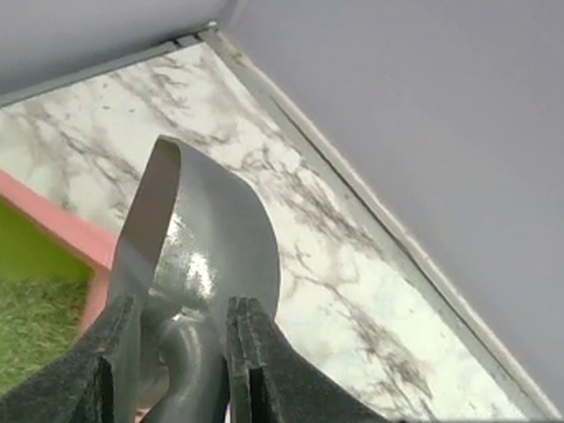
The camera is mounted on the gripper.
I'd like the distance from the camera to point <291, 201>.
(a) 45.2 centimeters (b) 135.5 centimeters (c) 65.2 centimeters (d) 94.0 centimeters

c

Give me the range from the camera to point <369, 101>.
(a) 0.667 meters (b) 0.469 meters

a

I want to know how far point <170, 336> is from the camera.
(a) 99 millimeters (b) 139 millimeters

b

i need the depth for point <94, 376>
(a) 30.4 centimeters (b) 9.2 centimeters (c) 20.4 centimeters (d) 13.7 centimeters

b

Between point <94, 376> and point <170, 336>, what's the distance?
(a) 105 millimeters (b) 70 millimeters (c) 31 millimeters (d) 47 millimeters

d

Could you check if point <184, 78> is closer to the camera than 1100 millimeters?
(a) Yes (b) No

a

